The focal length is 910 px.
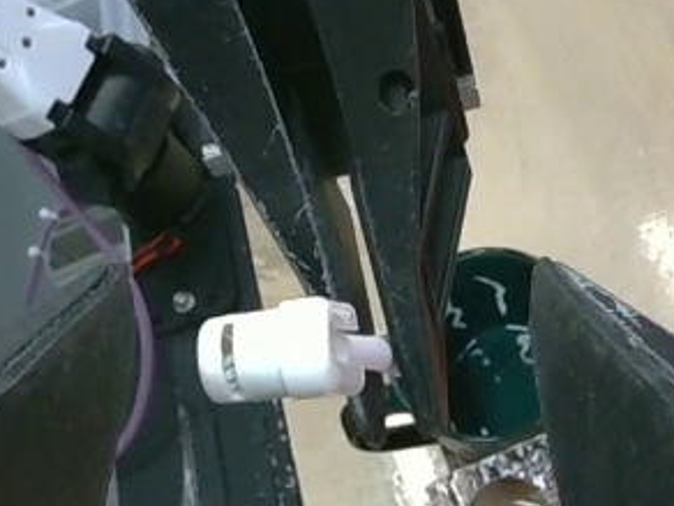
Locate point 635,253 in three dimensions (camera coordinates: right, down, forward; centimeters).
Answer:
(16.6, -0.1, 50.7)

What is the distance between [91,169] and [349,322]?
40.7 cm

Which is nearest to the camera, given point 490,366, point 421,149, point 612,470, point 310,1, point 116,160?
point 612,470

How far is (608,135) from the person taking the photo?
0.545 m

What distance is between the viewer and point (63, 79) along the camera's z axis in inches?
19.69

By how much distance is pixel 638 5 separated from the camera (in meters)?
0.577

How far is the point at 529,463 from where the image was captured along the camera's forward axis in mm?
375

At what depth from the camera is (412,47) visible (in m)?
0.185

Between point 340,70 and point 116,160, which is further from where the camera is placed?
point 116,160

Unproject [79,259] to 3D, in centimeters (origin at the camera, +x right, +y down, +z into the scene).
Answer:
(-18.1, 0.4, 64.2)

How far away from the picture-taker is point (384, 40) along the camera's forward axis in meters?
0.185

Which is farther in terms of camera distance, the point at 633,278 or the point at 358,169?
the point at 633,278

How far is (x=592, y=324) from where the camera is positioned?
4.39 inches

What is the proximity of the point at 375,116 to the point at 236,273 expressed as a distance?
408 mm

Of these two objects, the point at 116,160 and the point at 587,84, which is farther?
the point at 587,84

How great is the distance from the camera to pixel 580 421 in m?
0.115

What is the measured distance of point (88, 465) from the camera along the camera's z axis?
0.120m

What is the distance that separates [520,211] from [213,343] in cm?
42.5

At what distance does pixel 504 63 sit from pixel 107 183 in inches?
10.54

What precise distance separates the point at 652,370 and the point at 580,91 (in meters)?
0.499

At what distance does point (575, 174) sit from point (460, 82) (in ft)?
1.065

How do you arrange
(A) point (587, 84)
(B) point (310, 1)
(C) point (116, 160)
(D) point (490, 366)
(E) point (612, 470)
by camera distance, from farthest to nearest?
(A) point (587, 84) → (C) point (116, 160) → (D) point (490, 366) → (B) point (310, 1) → (E) point (612, 470)

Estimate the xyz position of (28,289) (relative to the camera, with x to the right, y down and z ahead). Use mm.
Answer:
(-217, 25, 644)
